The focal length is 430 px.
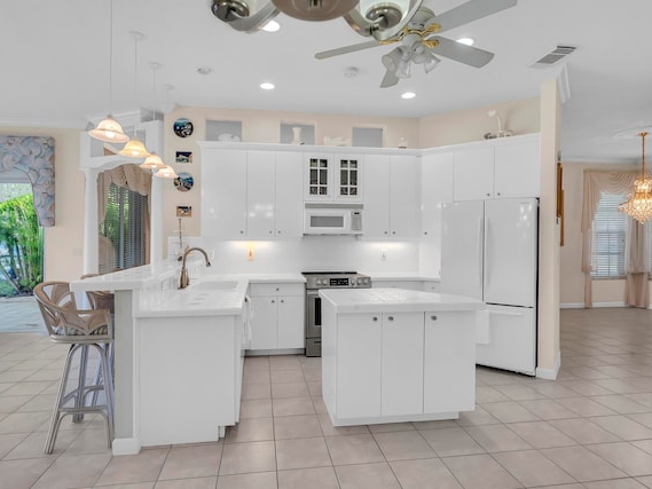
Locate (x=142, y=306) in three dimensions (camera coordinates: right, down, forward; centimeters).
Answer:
(-118, 40, 283)

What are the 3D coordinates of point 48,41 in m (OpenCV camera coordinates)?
(-2.24, -1.64, 3.57)

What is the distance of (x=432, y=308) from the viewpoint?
115 inches

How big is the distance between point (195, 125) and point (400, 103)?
245cm

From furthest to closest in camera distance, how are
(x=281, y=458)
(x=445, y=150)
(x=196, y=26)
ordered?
(x=445, y=150), (x=196, y=26), (x=281, y=458)

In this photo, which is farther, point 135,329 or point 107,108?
point 107,108

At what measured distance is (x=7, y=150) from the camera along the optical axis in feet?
19.4

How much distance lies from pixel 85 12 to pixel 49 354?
369 cm

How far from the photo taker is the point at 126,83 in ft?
14.5

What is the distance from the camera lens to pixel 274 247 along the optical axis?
5420 mm

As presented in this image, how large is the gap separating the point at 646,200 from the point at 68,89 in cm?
797

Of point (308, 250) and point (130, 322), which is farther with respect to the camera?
point (308, 250)

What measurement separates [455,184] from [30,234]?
5.91 m

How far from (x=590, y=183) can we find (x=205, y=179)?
23.2 feet

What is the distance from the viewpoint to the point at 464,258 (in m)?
4.46

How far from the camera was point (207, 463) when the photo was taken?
2.58 metres

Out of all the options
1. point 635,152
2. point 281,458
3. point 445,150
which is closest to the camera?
point 281,458

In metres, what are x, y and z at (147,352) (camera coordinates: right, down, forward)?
(-1.13, 0.68, 2.76)

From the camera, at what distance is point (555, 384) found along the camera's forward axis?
13.0ft

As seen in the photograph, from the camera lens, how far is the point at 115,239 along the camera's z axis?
6.65 m

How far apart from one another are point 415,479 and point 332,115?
4.29m

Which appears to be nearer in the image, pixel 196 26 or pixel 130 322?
pixel 130 322

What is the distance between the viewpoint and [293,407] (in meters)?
3.43
